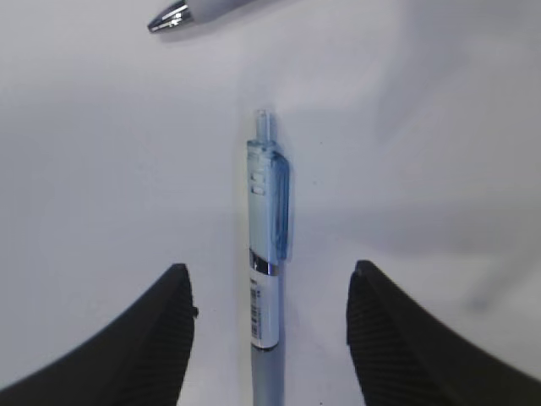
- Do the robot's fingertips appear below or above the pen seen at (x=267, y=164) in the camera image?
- below
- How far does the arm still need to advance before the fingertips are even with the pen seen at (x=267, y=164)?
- 41 mm
